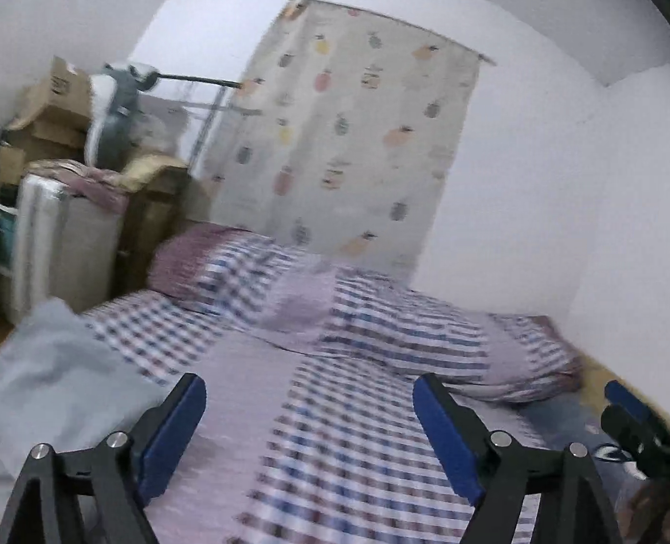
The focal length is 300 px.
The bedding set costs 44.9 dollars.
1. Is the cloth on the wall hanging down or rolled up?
Hanging down
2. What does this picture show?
It shows a bedroom with a checked bed, a patterned cloth hanging on a white wall, items stacked in the corner, and black and blue gripper fingers in the foreground.
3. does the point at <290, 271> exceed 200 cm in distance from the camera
no
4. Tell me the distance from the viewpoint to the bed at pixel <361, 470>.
Around 47.5 cm.
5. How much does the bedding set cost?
The bedding set costs 44.9 dollars.
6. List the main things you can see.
Bed, checked bedding, hanging cloth, cardboard box, suitcase, gripper fingers
